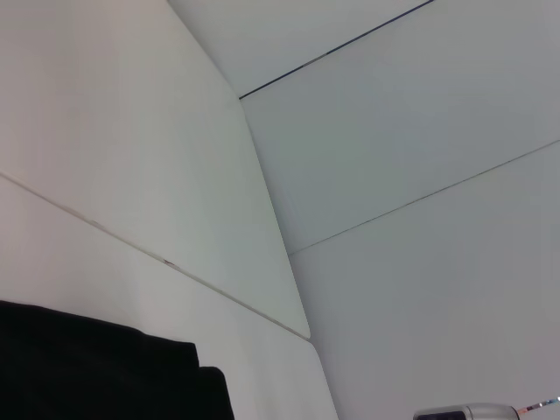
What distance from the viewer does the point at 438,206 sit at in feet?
3.045

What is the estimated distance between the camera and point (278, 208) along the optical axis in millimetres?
1050

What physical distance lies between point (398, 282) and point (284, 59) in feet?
1.686

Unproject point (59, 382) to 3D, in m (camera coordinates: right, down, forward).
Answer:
(-0.129, 0.102, 0.324)

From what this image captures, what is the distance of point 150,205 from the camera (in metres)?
0.546

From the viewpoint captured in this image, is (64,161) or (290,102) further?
(290,102)

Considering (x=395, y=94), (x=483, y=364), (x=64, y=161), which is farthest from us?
(x=395, y=94)

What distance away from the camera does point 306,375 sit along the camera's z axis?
799 mm

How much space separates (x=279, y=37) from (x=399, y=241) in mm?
472

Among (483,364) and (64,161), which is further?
(483,364)

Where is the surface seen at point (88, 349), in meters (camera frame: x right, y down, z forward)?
(-0.125, 0.092, 0.361)

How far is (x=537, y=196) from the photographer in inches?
34.49

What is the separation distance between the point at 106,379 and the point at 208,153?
0.481m

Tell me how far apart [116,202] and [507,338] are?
0.633 meters

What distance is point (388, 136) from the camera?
1007 mm

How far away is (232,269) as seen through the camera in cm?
69.0

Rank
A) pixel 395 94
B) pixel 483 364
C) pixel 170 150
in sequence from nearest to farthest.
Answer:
1. pixel 170 150
2. pixel 483 364
3. pixel 395 94

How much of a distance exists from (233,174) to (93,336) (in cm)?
52.9

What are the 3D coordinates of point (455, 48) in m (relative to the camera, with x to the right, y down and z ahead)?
(0.341, -0.310, 1.013)

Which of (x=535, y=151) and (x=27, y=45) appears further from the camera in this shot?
(x=535, y=151)

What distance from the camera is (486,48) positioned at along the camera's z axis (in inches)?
39.07

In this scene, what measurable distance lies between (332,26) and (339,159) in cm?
27.1

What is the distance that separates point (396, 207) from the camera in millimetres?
957
